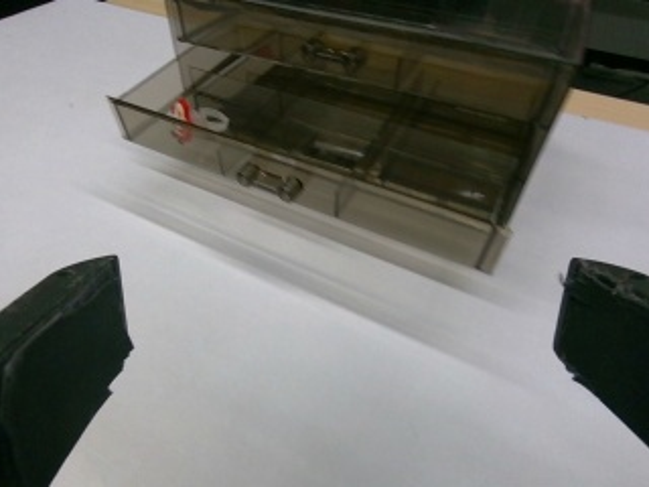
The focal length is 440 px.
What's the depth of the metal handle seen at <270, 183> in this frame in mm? That's 222 millimeters.
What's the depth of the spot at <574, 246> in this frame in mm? That's 266 millimeters.
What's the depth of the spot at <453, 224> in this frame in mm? That's 192 millimeters.
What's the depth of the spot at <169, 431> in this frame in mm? That's 182 millimeters.
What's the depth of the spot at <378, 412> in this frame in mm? That's 193 millimeters.
